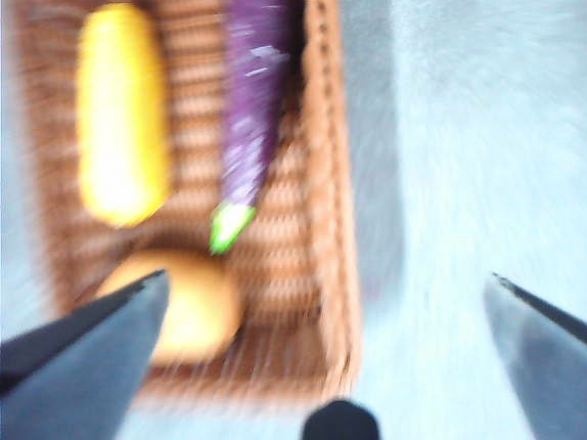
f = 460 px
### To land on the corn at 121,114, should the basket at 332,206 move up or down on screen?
up

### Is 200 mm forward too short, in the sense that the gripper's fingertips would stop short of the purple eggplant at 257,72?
no

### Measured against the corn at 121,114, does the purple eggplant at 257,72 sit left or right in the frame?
right

